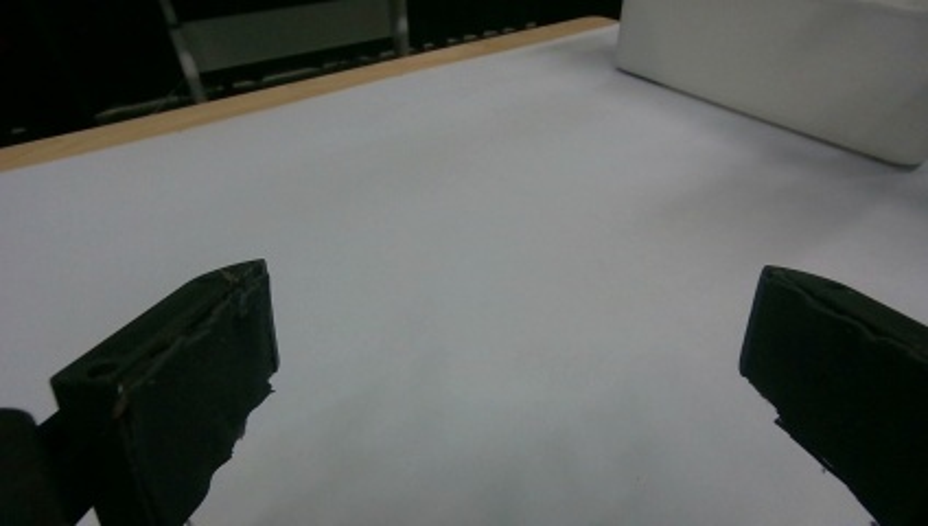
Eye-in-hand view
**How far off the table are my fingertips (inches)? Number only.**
3.4

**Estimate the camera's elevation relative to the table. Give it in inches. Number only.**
6.6

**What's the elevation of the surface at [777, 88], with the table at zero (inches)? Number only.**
1.2

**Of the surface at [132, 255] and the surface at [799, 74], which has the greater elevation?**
surface at [799, 74]

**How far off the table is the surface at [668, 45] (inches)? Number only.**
1.5

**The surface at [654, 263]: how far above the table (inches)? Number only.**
0.0

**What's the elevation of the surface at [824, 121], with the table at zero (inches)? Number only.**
0.7

